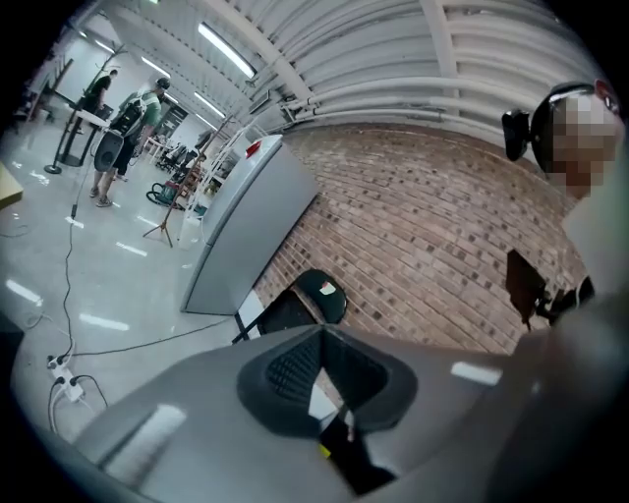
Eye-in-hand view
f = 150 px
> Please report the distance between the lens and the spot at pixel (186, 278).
Close to 35.5 inches.
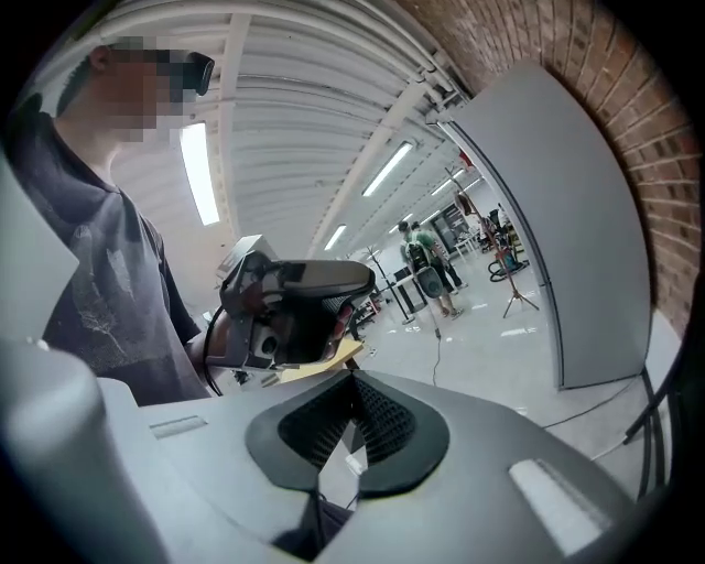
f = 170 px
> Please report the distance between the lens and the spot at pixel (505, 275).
Close to 84.2 inches.
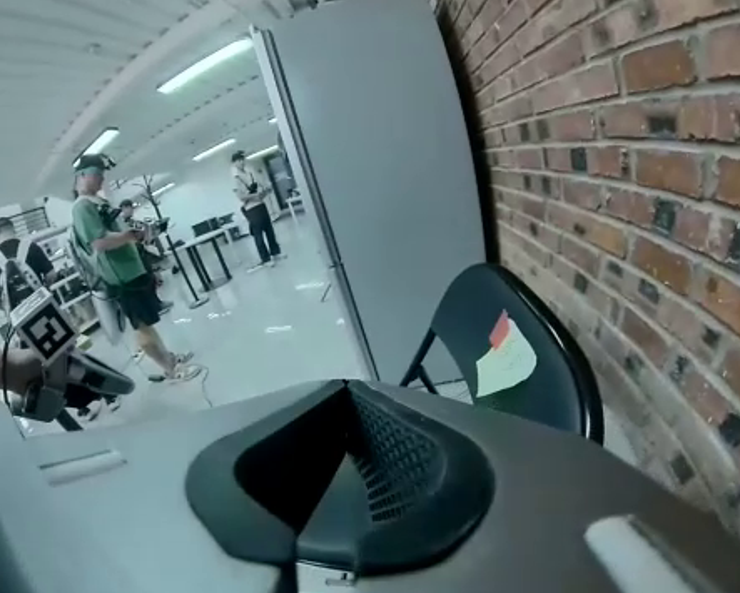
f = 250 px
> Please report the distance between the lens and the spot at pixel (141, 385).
Close to 57.5 inches.
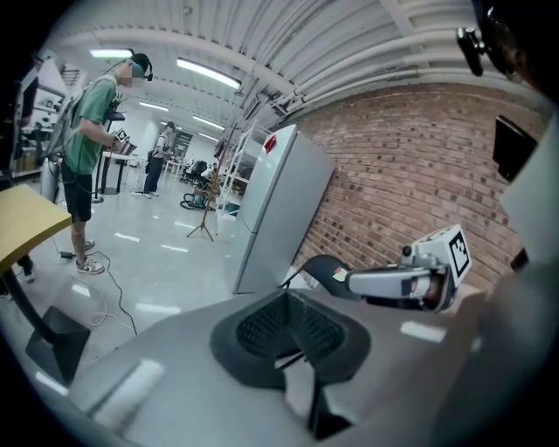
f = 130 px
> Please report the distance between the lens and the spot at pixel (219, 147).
Close to 55.4 inches.
